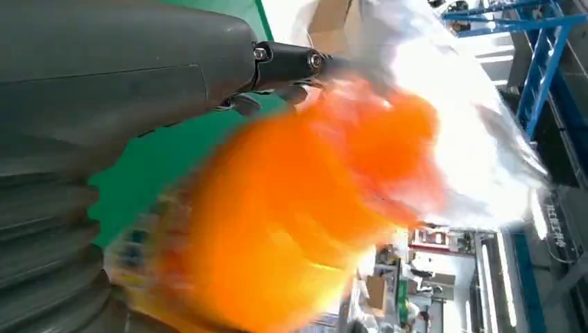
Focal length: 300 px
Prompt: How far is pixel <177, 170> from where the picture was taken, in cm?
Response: Maybe 45.1 cm.

